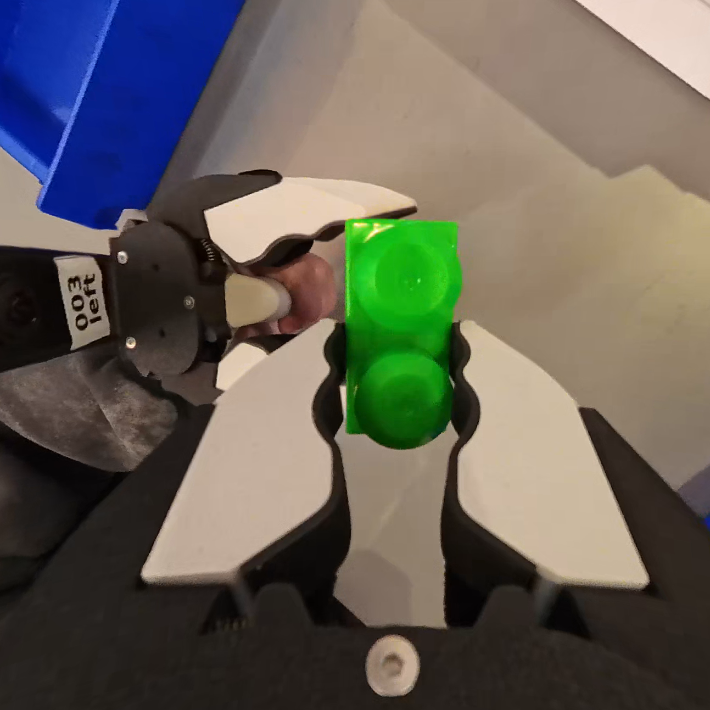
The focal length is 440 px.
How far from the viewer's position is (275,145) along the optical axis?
361mm

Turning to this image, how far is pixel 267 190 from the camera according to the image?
0.622 feet

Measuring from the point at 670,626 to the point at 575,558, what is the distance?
0.013 metres

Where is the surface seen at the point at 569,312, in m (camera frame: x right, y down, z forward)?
(0.156, -0.030, 0.305)

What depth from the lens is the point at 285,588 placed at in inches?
2.39

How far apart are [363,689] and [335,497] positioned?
0.029 m

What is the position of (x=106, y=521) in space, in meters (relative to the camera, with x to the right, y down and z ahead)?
(-0.038, 0.026, 0.073)

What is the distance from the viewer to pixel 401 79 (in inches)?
12.50

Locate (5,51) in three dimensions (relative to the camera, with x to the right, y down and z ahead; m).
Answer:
(-0.305, -0.269, 0.429)

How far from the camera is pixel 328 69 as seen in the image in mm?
335

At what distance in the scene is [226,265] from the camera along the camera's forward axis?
21.6cm

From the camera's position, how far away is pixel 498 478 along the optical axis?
7.4cm

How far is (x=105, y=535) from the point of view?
71 mm

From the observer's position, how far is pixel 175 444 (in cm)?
8.7

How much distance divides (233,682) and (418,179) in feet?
1.079
